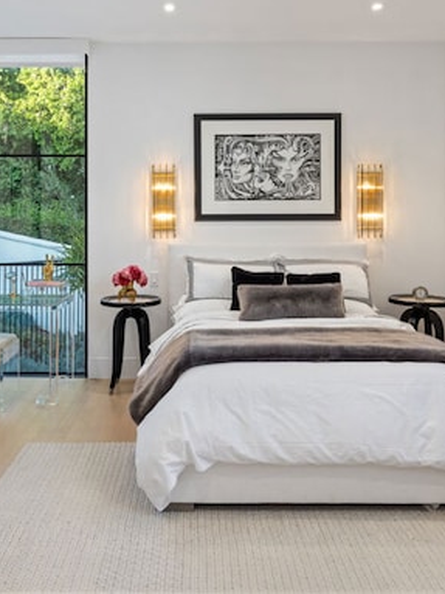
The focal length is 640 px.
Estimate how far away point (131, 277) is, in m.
5.133
